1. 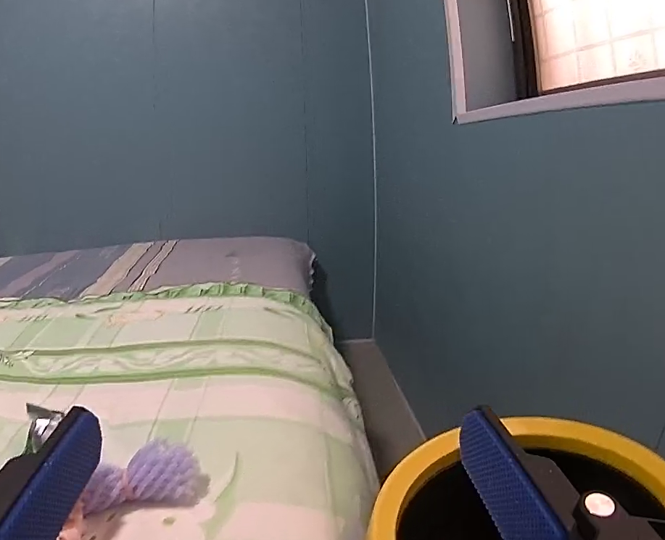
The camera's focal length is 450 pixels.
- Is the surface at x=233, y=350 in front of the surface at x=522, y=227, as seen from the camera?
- Yep.
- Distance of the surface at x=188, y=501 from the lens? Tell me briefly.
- Roughly 298 millimeters.
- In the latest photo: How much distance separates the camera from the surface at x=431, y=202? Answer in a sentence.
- I'd estimate 1151 millimeters.
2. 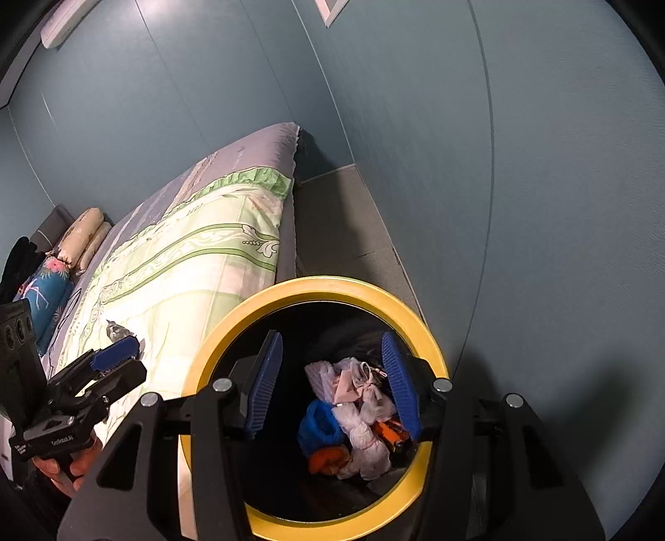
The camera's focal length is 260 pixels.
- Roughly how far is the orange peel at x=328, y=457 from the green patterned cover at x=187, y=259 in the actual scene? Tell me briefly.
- 445 millimeters
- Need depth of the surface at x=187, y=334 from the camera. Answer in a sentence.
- It's 324 millimeters away.
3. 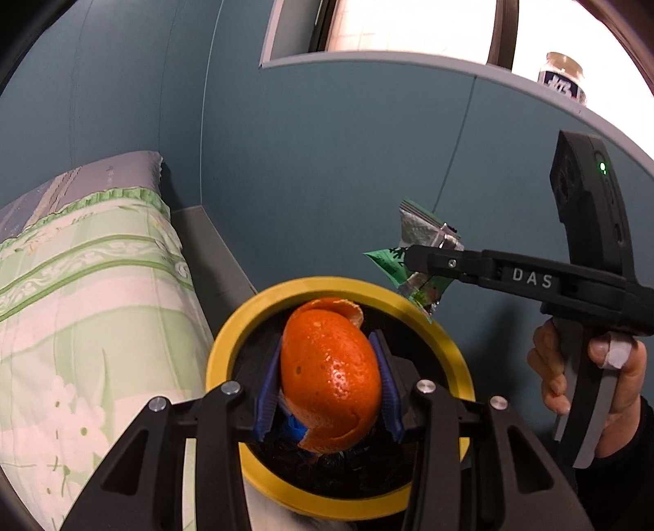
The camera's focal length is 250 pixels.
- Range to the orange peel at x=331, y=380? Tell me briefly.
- Approximately 81 millimeters.
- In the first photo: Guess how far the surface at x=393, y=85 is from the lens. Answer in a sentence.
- The surface at x=393, y=85 sits about 1389 millimeters away.
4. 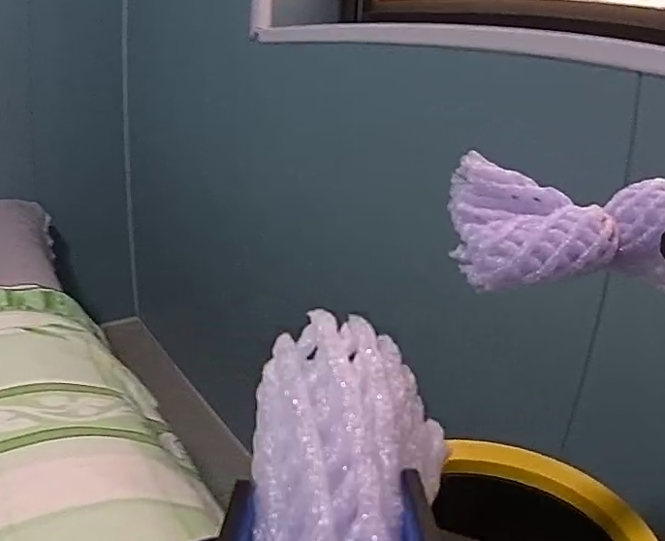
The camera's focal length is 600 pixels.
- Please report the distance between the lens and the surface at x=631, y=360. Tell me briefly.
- 478 millimeters or so.
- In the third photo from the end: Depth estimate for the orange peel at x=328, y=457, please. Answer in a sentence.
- The depth is 311 millimeters.
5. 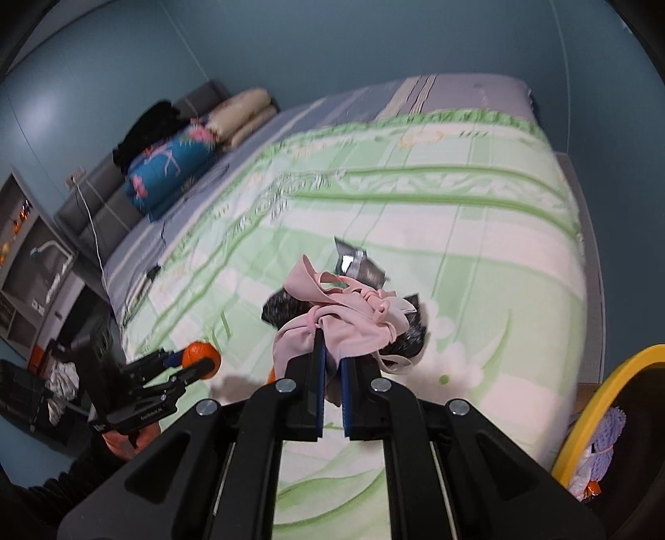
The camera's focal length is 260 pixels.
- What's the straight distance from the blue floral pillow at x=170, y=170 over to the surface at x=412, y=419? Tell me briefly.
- Around 1577 millimeters, point to point.
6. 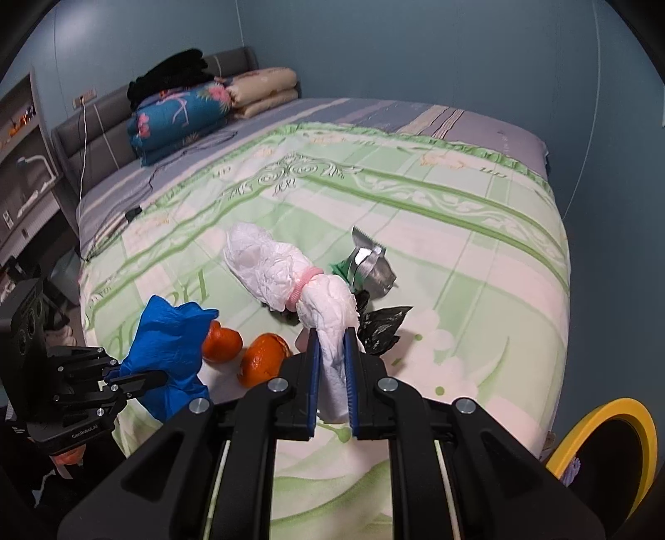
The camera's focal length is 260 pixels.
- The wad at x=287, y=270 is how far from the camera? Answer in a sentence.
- That's 132 millimeters.
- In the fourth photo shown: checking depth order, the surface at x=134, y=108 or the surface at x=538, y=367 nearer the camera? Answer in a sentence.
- The surface at x=538, y=367 is the nearer one.
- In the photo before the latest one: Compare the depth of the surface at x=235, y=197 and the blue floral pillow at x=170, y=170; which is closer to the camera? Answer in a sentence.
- I'd say the surface at x=235, y=197.
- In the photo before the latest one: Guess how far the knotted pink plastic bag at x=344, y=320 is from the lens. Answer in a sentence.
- It's roughly 112 millimeters from the lens.
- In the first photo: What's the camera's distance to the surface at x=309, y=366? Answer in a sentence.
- It's about 570 millimeters away.
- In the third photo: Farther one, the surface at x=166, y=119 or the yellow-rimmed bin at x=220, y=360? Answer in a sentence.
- The farther one is the surface at x=166, y=119.
